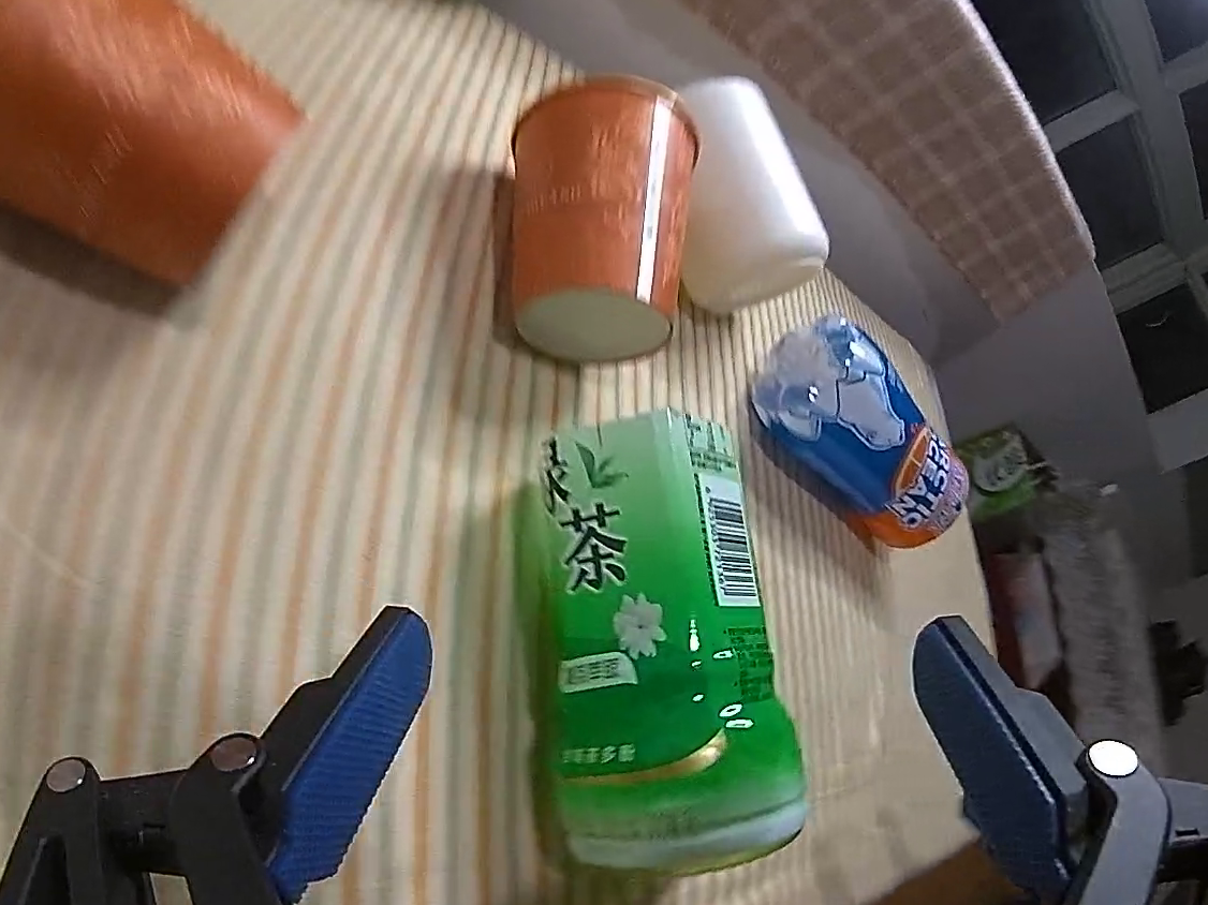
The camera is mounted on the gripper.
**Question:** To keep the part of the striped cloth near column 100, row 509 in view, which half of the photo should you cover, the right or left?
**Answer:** right

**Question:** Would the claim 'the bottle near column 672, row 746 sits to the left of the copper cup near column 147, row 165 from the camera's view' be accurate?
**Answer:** no

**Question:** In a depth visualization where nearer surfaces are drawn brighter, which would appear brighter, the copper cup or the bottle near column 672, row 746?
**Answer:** the copper cup

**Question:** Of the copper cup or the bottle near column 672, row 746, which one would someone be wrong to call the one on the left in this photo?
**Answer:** the bottle

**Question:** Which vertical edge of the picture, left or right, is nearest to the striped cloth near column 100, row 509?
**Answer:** left

